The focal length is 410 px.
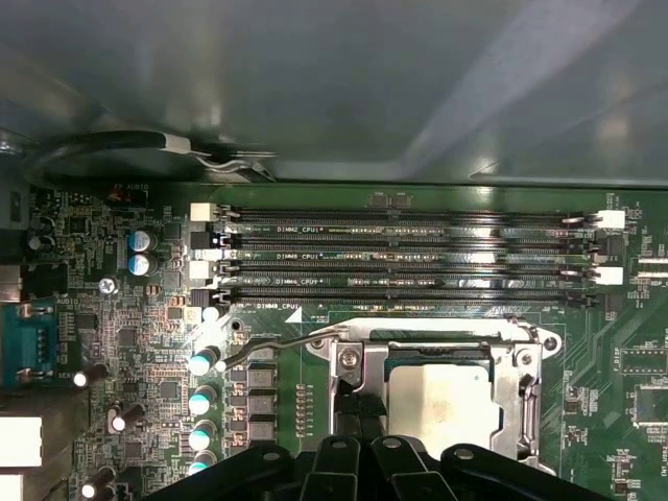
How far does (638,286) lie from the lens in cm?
17.0

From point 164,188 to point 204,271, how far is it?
0.141ft

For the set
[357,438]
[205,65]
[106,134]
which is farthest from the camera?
[357,438]

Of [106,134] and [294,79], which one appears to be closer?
[294,79]

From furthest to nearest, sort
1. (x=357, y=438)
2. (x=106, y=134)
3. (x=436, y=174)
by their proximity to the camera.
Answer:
(x=436, y=174) → (x=357, y=438) → (x=106, y=134)

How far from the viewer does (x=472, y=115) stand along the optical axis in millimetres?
90

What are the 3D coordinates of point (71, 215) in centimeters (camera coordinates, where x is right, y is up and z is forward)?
(-10.5, 1.6, 16.3)

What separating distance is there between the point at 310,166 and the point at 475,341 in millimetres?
94

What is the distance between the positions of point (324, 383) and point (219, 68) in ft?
0.420

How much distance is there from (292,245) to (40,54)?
4.15 inches

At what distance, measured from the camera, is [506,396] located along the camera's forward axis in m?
0.162

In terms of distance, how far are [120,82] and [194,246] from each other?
75 mm

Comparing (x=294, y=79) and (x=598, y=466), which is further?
(x=598, y=466)

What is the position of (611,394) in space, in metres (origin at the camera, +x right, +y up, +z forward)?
(0.116, -0.058, 0.171)

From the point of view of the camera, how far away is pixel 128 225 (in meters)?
0.164

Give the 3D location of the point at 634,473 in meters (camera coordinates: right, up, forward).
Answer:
(0.126, -0.092, 0.172)

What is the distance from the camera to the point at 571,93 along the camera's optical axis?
0.246 ft

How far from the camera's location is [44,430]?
13.7cm

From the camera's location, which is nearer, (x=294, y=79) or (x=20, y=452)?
(x=294, y=79)

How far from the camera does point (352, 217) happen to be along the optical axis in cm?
16.4

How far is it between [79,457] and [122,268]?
0.079 meters

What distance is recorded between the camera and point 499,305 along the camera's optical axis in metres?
0.166

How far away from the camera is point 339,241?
16.4 cm
